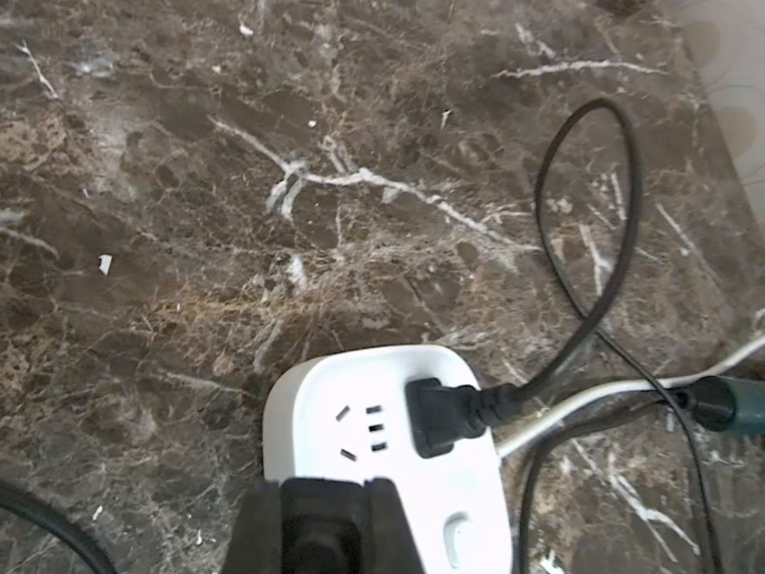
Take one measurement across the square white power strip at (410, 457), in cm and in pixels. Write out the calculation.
Actual size ~ 11.5 cm
Edge pixels: (299, 364), (512, 542)
Size in the image = sqrt((512 - 299)**2 + (542 - 364)**2) = 278 px
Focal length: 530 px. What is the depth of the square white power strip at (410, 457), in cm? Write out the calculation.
Depth = focal length * actual size / size in the image = 530 * 11.5 / 278 = 21.9 cm
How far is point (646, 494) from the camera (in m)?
0.315
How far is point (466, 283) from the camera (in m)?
0.297
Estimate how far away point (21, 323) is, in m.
0.184
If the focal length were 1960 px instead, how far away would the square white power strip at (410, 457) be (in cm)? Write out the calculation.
Depth = focal length * actual size / size in the image = 1960 * 11.5 / 278 = 81.1 cm
